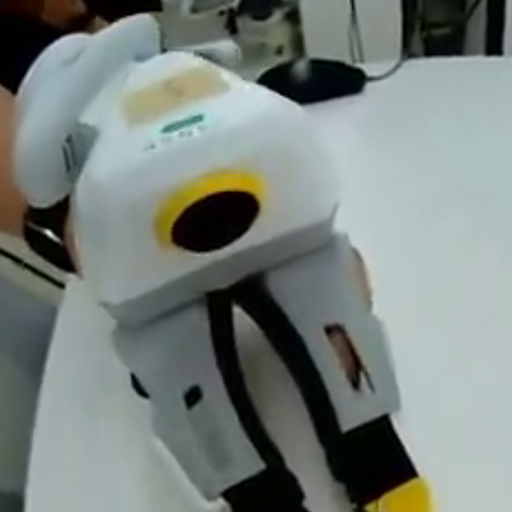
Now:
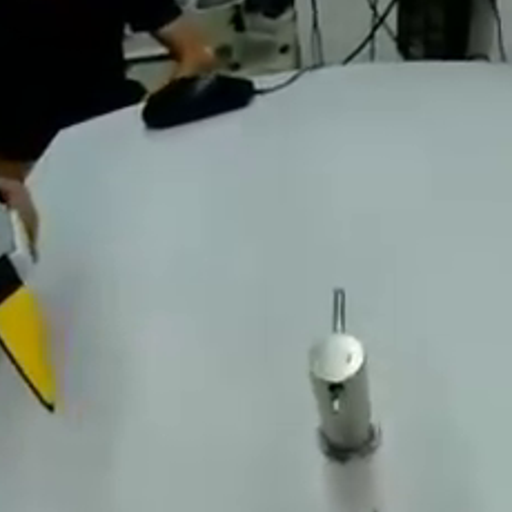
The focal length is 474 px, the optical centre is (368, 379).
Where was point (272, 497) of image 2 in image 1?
out of view
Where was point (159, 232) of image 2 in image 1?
hidden
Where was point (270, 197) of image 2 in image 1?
[438, 179]
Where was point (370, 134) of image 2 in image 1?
[501, 125]
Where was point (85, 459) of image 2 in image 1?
hidden
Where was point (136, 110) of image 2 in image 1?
hidden
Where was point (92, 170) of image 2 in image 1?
hidden
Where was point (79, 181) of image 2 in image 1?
hidden
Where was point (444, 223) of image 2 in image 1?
out of view
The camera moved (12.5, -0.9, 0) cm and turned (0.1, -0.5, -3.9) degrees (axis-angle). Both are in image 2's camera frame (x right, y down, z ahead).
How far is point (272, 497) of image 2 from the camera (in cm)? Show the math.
In image 1: out of view, so can't triangulate
Depth by eye ≈ 19.1 cm
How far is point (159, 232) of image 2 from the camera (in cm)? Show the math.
In image 1: hidden, so can't triangulate
Depth by eye ≈ 28.5 cm
